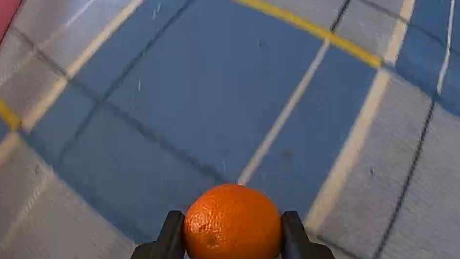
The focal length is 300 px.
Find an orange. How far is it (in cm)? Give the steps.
Pixel: (234, 223)
Opposite edges: (184, 233), (281, 233)
Span in the image = 281 − 184 = 97 px
Physical span ≈ 3.5 cm
Depth = focal length × physical span / span in the image = 300 × 3.5 / 97 = 10.8 cm
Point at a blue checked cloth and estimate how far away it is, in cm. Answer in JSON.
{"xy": [305, 47], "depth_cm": 17.0}
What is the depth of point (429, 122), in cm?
14.8
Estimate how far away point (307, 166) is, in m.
0.146
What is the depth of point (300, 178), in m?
0.144
